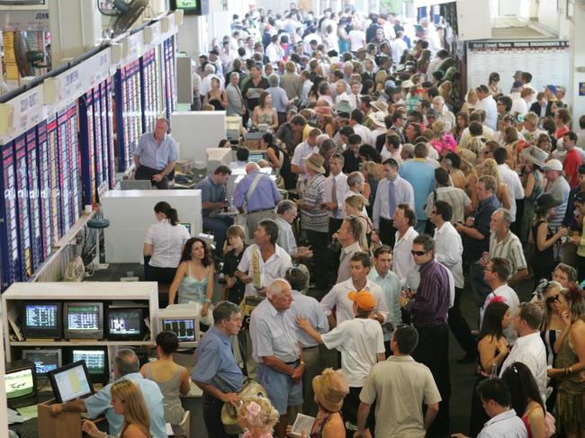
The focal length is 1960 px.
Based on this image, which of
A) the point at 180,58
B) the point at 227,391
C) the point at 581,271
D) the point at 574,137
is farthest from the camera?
the point at 180,58

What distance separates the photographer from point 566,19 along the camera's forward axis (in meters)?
31.7

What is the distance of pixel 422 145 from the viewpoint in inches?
744

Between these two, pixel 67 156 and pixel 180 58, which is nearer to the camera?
pixel 67 156

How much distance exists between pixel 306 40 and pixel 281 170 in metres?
24.4

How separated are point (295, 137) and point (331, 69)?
9783mm

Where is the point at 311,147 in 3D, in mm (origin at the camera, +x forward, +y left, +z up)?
(21993, -217, 796)

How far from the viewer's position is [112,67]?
2100cm

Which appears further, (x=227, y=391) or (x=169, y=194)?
(x=169, y=194)

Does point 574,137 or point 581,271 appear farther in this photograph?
point 574,137

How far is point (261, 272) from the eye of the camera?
580 inches

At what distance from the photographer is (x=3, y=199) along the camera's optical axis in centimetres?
1483

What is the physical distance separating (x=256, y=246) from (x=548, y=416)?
4.55m

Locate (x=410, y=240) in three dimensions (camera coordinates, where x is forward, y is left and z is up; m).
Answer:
(14.90, -0.90, -0.16)

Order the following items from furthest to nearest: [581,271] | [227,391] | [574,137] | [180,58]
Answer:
[180,58] > [574,137] > [581,271] > [227,391]

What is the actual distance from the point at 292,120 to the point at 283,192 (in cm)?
321

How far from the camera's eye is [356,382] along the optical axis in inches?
473

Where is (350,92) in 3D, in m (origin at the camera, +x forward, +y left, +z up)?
(30.73, -0.91, 1.98)

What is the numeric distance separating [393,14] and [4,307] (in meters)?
51.7

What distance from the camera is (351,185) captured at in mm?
17397

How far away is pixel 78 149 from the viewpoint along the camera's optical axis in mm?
19829

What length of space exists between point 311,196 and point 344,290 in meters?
5.75

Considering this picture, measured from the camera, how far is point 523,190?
64.1 ft
